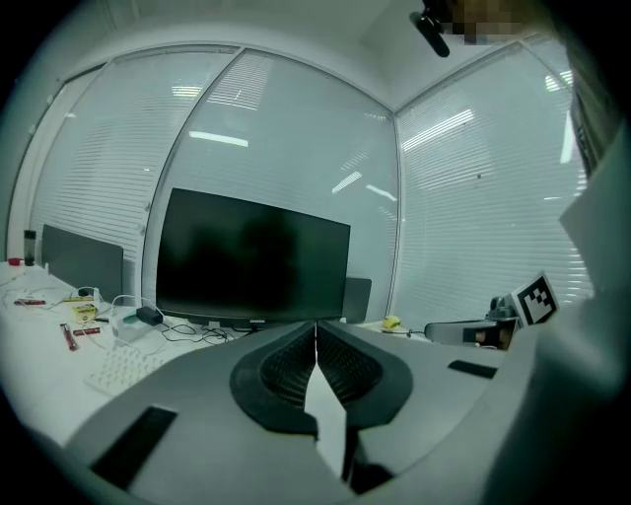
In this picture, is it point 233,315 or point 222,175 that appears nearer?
point 233,315

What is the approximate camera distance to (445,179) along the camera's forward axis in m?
0.615

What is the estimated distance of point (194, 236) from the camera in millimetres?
341

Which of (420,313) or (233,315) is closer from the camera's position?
(233,315)

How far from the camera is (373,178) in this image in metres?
0.809

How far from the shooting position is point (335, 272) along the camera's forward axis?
21.01 inches

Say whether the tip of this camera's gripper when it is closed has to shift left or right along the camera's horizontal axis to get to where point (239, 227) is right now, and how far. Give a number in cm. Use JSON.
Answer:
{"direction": "left", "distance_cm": 22.5}

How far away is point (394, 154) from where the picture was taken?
35.84 inches

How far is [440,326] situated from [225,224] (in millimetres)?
518

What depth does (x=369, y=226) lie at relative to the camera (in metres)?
0.790

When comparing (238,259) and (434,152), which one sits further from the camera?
(434,152)

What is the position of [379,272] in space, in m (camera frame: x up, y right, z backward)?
(-0.131, 0.372, -0.824)

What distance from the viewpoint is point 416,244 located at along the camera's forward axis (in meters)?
0.776

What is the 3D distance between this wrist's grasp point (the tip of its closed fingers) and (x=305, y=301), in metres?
0.390

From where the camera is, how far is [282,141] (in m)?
0.593

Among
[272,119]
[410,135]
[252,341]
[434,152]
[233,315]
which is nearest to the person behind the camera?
[252,341]

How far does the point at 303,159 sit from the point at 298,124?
0.695ft

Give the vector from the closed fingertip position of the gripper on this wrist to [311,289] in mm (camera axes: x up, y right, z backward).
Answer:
(-79, -22, -380)

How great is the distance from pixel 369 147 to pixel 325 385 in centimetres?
116.5

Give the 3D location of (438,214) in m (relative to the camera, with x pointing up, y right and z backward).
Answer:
(0.193, 0.663, -0.659)

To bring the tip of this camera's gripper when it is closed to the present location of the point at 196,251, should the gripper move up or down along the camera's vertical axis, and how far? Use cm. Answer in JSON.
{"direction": "up", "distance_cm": 5.1}

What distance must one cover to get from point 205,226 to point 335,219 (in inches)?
21.19

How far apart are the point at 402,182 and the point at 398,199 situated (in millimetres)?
132

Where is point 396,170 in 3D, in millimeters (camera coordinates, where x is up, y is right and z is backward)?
(572, 581, -909)

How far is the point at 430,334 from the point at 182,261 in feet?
1.837

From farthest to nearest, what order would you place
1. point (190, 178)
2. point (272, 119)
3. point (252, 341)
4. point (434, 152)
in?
point (434, 152), point (272, 119), point (190, 178), point (252, 341)

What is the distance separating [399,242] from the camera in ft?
2.855
